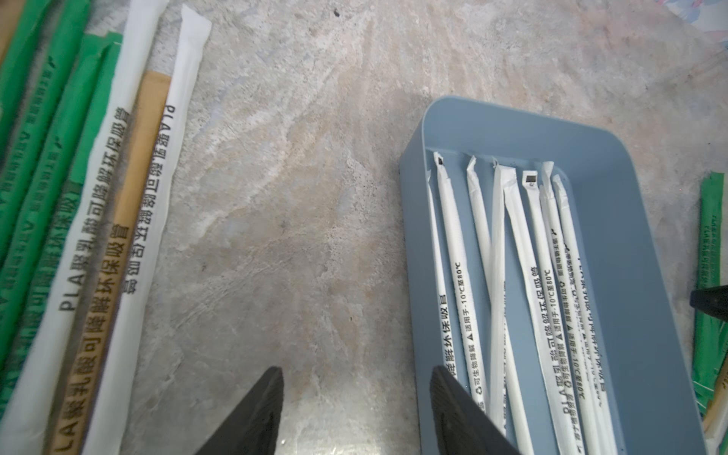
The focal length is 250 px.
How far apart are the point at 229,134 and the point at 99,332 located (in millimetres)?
105

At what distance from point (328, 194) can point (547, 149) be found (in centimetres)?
17.3

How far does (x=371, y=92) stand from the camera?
0.180 m

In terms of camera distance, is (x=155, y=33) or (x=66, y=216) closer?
(x=66, y=216)

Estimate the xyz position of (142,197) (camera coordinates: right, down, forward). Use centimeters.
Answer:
(-10.7, -1.5, 12.5)

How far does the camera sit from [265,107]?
15.4cm

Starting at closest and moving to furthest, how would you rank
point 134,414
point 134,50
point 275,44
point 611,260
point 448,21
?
point 134,414 → point 134,50 → point 275,44 → point 611,260 → point 448,21

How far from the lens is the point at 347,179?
16.1 cm

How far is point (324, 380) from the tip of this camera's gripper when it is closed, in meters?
0.049

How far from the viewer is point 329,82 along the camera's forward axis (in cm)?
17.1

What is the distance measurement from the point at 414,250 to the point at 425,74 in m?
0.137

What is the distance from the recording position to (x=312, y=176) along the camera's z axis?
0.155 m

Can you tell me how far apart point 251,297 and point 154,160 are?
0.264 ft

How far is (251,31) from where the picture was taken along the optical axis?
16.1cm

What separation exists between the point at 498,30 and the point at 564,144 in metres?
0.126

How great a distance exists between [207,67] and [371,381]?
192mm

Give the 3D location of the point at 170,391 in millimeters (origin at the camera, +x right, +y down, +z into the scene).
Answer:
(-85, 68, 114)

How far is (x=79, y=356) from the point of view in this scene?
0.105m

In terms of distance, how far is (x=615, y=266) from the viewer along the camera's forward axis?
195 millimetres

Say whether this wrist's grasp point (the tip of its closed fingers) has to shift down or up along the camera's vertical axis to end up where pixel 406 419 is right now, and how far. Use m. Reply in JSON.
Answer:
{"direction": "down", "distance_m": 0.048}

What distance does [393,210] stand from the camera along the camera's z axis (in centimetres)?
16.6

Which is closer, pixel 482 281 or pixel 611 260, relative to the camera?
pixel 482 281

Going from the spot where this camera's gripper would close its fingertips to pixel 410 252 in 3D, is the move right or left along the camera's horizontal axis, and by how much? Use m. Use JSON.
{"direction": "right", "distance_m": 0.030}

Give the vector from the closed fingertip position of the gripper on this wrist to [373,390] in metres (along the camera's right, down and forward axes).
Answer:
(0.007, 0.032, 0.045)

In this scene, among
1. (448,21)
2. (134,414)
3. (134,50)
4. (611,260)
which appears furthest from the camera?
(448,21)

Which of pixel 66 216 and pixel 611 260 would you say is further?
pixel 611 260

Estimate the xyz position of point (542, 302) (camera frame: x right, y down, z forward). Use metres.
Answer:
(0.124, 0.046, 0.173)
